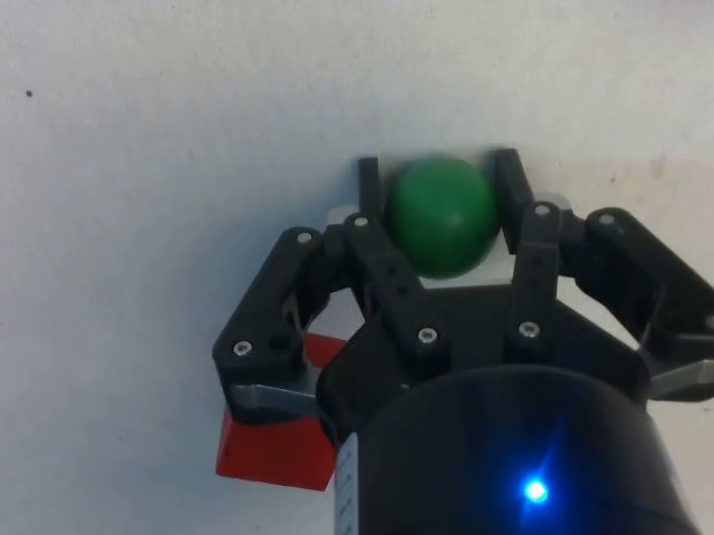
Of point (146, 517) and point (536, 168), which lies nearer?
point (536, 168)

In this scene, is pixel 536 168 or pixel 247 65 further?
pixel 536 168

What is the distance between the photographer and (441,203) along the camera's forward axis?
0.752 ft

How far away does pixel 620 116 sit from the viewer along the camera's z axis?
0.248 metres

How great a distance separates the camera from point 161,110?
0.242 meters

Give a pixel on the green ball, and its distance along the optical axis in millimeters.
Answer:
(441,215), 228 millimeters

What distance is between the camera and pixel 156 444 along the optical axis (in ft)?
1.185

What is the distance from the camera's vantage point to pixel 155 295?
0.296m

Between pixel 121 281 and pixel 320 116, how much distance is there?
11.5 cm

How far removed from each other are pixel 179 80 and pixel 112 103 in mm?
26

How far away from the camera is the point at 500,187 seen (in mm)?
241

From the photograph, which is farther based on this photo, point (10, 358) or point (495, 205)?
point (10, 358)

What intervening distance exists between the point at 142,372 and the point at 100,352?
21 mm

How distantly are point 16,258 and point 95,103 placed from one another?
0.273ft

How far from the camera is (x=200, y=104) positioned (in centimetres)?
24.0

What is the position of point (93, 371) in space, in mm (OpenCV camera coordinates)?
(-127, 44, 325)

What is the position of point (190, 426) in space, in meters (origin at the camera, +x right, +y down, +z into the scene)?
(-0.087, 0.076, 0.353)

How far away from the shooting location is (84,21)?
0.222 meters
